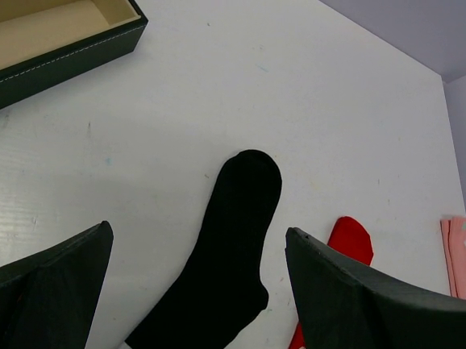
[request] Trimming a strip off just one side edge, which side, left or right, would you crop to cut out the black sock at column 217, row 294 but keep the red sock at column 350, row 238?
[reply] left
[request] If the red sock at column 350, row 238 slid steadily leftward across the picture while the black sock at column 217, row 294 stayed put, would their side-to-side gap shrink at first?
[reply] yes
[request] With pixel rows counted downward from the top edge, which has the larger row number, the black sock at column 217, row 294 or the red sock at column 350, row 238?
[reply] the black sock
